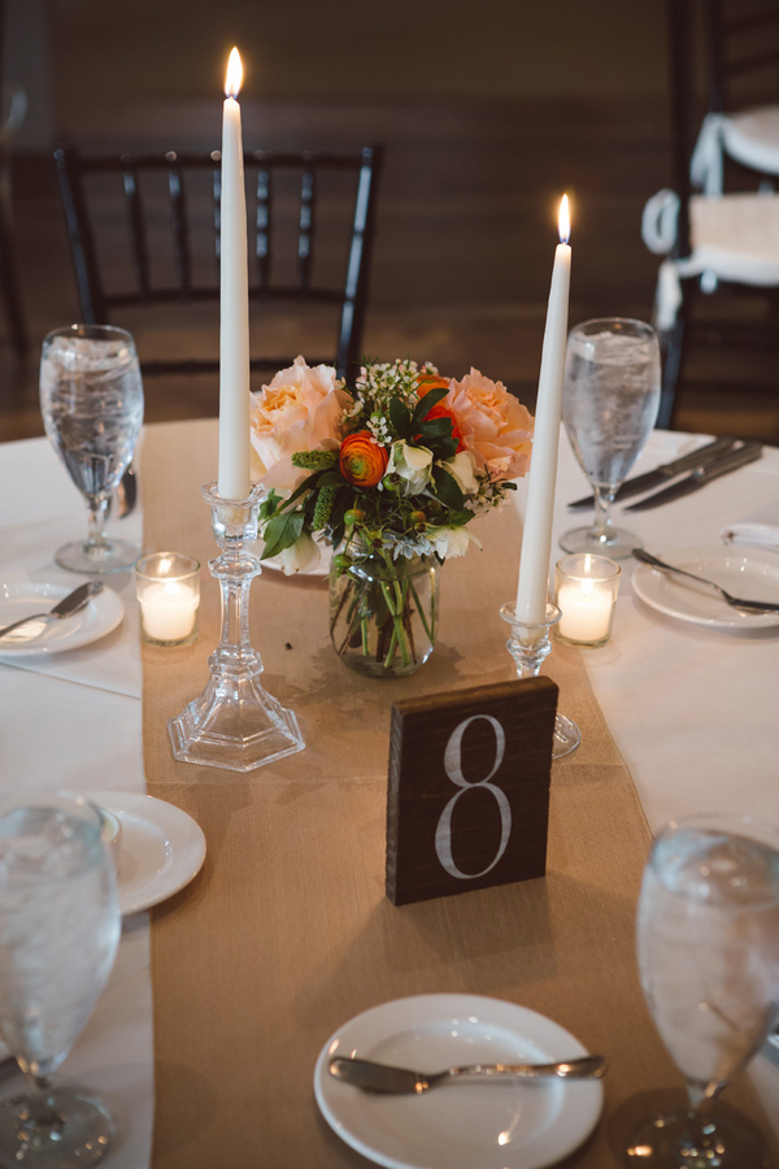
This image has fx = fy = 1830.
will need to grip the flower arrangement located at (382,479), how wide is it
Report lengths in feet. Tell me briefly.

Something like 0.7 ft.

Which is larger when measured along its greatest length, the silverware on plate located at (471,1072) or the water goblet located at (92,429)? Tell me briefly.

The water goblet is the bigger object.

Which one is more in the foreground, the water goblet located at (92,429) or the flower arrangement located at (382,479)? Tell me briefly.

The flower arrangement sits closer.

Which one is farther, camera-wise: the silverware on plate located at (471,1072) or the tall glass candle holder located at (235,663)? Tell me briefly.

The tall glass candle holder lies farther out.

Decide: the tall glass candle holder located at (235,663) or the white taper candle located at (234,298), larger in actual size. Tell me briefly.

In real life, the white taper candle.

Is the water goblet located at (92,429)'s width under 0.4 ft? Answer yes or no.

yes

